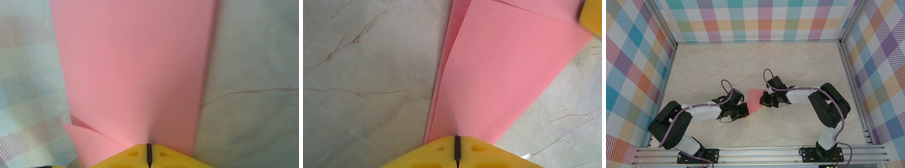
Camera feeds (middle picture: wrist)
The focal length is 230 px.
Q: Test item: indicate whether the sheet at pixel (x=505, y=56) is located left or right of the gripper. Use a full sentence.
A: To reach the sheet at pixel (x=505, y=56), the hand has to go right.
